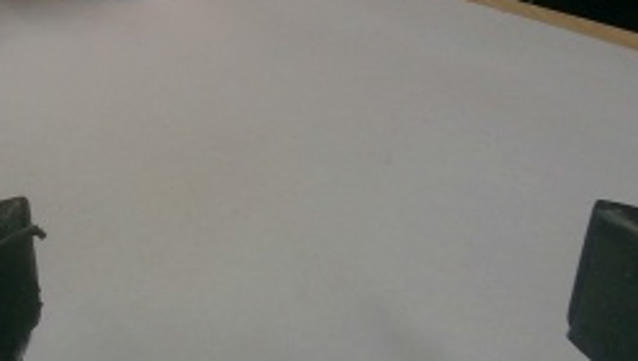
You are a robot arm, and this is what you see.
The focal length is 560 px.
[request] Which is closer to where the photo was taken from, the spot at pixel <529, 185> or the spot at pixel <26, 24>?
[reply] the spot at pixel <529, 185>
[request] Which is closer to where the photo was taken from, the spot at pixel <254, 147> or the spot at pixel <137, 24>?
[reply] the spot at pixel <254, 147>
[request] Which is closer to where the photo was taken from, the spot at pixel <8, 321> or the spot at pixel <206, 108>?
[reply] the spot at pixel <8, 321>
